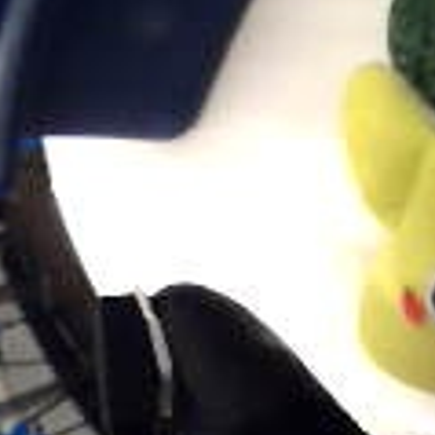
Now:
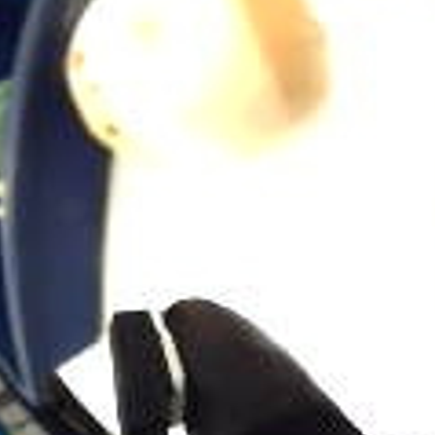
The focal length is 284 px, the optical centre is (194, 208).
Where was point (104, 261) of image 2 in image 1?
out of view
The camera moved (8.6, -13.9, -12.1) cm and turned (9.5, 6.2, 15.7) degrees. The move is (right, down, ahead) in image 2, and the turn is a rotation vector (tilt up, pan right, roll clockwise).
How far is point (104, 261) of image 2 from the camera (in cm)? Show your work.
Same point in image 1: out of view, so can't triangulate
Estimated depth ≈ 25.3 cm
